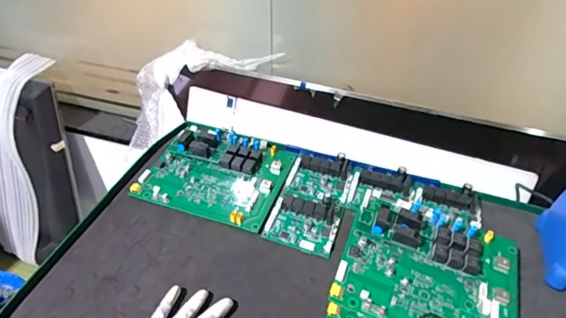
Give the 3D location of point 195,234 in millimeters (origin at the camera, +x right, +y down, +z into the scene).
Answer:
(-117, 101, 553)

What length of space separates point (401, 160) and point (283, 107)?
30.5 cm

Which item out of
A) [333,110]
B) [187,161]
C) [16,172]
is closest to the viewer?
[187,161]

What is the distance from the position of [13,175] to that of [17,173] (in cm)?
2.0

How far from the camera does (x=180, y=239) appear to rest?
21.50 inches

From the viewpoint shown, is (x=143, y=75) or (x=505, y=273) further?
(x=143, y=75)

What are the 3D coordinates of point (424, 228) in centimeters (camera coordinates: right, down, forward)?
(17.7, 8.7, 51.9)

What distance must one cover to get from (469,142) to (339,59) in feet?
1.154

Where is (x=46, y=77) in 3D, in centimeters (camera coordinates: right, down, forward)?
(-79.8, -27.6, 139.3)

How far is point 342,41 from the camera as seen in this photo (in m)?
0.986

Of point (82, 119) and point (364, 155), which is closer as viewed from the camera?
point (364, 155)

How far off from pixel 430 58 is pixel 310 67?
286 mm

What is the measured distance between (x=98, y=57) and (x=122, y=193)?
1107mm

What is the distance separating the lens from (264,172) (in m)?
0.639

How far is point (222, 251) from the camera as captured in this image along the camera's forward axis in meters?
0.535

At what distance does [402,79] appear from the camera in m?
0.986

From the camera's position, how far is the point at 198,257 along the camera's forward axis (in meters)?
0.526

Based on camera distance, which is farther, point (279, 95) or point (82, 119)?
point (82, 119)

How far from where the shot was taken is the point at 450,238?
1.689 feet

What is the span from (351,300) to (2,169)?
1.312m

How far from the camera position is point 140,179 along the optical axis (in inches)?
24.42

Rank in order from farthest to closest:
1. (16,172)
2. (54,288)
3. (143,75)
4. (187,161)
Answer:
1. (16,172)
2. (143,75)
3. (187,161)
4. (54,288)

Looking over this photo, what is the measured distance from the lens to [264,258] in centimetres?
52.7
